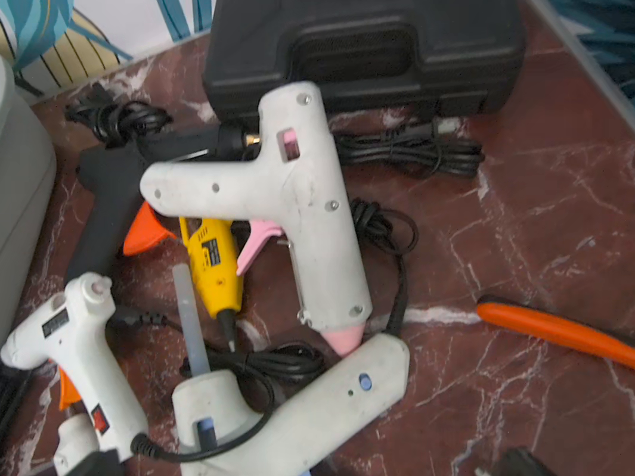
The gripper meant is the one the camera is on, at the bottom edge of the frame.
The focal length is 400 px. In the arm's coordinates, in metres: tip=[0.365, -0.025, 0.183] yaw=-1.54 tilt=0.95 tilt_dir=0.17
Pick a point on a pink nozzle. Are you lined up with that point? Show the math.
Pink nozzle: at (341, 340)
Where the gripper would land if lowered straight down: (360, 466)
Error right in the picture: about -0.007 m
Error up in the picture: about 0.067 m
Picture right, in the arm's axes = (cos(yaw), sin(yaw)) = (cos(-1.54), sin(-1.54)) = (0.031, -1.000)
Picture up, in the arm's axes = (-sin(yaw), cos(yaw)) = (1.000, 0.031)
Move = error right * picture right + error up * picture up = -0.007 * (0.031, -1.000) + 0.067 * (1.000, 0.031) = (0.067, 0.009) m
Goal = tip + move = (0.365, -0.025) + (0.067, 0.009) = (0.432, -0.016) m
Distance to move = sqrt(0.067^2 + 0.009^2) = 0.068 m
Lined up (within 0.02 m)? 0.068 >= 0.02, so no
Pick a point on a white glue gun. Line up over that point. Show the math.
White glue gun: at (282, 191)
Where the gripper would land if lowered straight down: (360, 466)
Error right in the picture: about -0.035 m
Error up in the picture: about 0.140 m
Picture right, in the arm's axes = (cos(yaw), sin(yaw)) = (cos(-1.54), sin(-1.54)) = (0.031, -1.000)
Picture up, in the arm's axes = (-sin(yaw), cos(yaw)) = (1.000, 0.031)
Move = error right * picture right + error up * picture up = -0.035 * (0.031, -1.000) + 0.140 * (1.000, 0.031) = (0.139, 0.039) m
Goal = tip + move = (0.365, -0.025) + (0.139, 0.039) = (0.504, 0.014) m
Distance to move = sqrt(0.139^2 + 0.039^2) = 0.144 m
Lined up before the move (within 0.02 m)? 0.144 >= 0.02, so no
